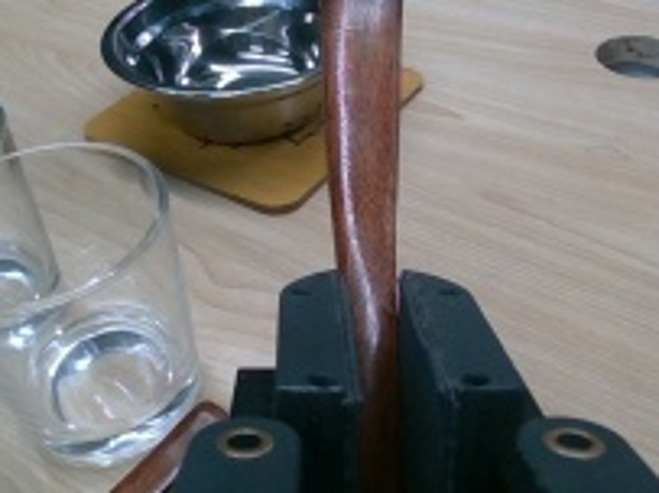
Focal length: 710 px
Prompt: I'm trying to tell which is farther from the camera, the spot at (238,358) or the wooden spoon at (361,105).
Response: the spot at (238,358)

Prompt: closer to camera: the spot at (605,14) or the spot at (407,108)?
Response: the spot at (407,108)

Prompt: the camera and the spot at (267,167) more than 60 cm apart?
Response: no

Prompt: Tell me by how much the spot at (248,144) is farther from the camera than the spot at (387,79). In cm, please.
Response: 24 cm

Prompt: How far apart are the spot at (267,167) and the wooden spoon at (361,105) in real space, point to point in cm?
Response: 24 cm

